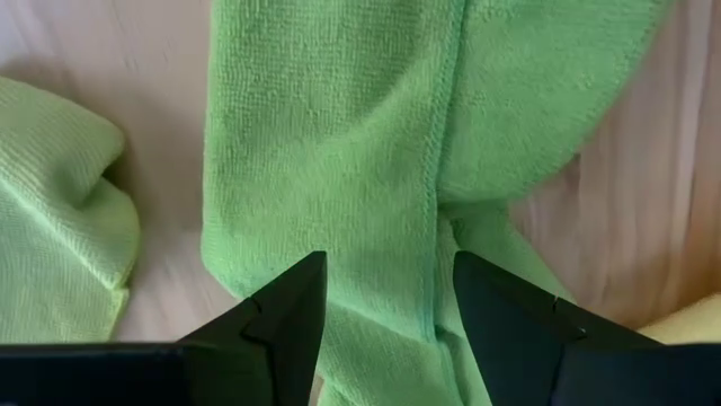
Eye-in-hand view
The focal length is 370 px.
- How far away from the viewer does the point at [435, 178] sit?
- About 0.134 meters from the camera.
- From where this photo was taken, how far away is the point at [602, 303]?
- It's about 0.173 meters away.
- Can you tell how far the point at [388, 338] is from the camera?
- About 0.163 meters.
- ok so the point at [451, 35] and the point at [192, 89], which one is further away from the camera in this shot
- The farther one is the point at [192, 89].
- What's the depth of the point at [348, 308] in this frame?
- Somewhere near 0.160 meters.
